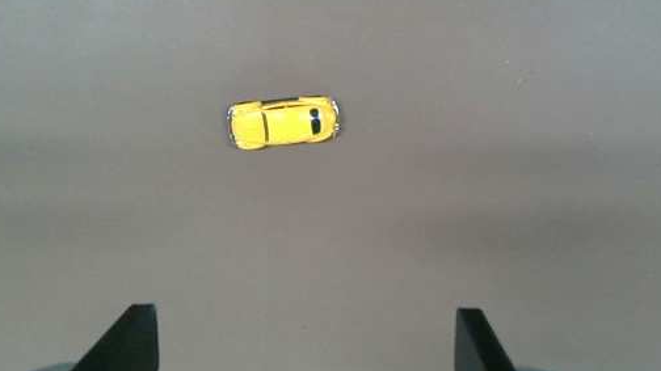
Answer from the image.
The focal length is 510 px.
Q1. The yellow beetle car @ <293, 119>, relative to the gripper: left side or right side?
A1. Left.

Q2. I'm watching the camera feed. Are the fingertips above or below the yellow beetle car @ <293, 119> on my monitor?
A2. Below.

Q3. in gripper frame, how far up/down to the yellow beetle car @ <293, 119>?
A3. Up: 3.5 cm.

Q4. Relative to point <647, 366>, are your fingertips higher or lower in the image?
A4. Higher.

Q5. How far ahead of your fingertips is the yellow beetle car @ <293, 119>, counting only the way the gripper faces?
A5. Around 33.6 cm.

